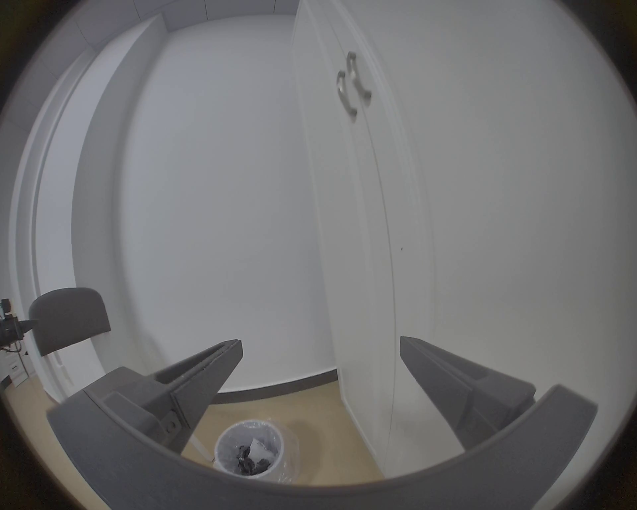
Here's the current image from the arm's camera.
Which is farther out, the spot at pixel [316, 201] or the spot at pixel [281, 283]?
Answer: Probably the spot at pixel [281, 283].
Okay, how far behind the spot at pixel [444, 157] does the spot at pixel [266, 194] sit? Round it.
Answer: The spot at pixel [266, 194] is farther by 0.63 m.
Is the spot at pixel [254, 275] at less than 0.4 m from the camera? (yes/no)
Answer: no
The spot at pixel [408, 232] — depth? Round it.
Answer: The camera is 0.18 m from the spot at pixel [408, 232].
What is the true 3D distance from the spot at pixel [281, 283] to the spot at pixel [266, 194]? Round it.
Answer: approx 0.41 m
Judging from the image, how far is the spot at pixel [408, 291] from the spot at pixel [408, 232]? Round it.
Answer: ~0.07 m
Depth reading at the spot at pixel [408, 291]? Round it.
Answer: The depth is 0.19 m.
